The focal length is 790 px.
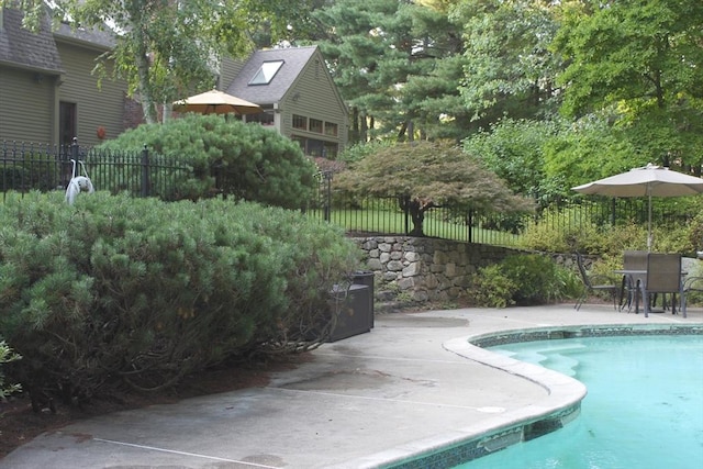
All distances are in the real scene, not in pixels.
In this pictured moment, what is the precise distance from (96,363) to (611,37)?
44.8 ft

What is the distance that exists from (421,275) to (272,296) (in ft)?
26.2

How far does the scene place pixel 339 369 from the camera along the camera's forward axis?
733cm

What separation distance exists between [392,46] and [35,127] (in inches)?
707

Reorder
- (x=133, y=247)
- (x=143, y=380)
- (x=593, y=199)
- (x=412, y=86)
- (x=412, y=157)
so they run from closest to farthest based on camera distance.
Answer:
(x=133, y=247)
(x=143, y=380)
(x=412, y=157)
(x=593, y=199)
(x=412, y=86)

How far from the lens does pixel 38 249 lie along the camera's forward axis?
454 cm

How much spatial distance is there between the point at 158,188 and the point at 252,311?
4.97 meters

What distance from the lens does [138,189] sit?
1048 centimetres

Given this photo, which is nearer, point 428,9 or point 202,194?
point 202,194

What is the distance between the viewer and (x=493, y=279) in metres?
13.7

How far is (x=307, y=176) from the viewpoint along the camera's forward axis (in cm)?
1210

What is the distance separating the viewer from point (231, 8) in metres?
17.2

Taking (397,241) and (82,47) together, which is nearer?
(397,241)

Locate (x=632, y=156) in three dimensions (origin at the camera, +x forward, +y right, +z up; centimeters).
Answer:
(1619, 574, 159)

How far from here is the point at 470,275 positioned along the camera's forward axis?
14.5m

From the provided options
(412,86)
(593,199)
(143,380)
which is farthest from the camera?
(412,86)

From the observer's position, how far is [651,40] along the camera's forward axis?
15.9 meters

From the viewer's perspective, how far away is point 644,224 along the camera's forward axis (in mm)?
16484

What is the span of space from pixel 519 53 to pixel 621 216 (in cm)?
728

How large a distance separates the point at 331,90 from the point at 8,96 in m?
13.9

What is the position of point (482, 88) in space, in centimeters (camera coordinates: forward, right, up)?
(2252, 373, 416)

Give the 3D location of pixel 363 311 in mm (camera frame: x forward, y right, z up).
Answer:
(9781, 143, -950)
